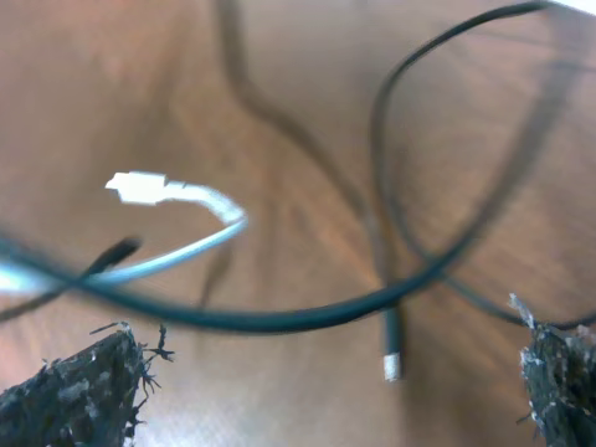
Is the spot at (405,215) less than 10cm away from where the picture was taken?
no
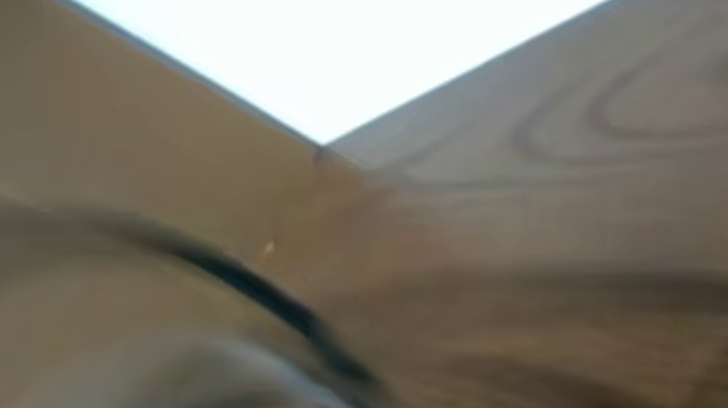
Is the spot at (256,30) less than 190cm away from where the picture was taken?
yes
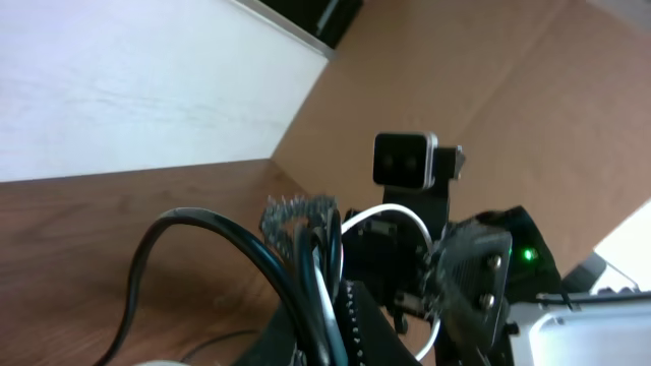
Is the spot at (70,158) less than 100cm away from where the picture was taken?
yes
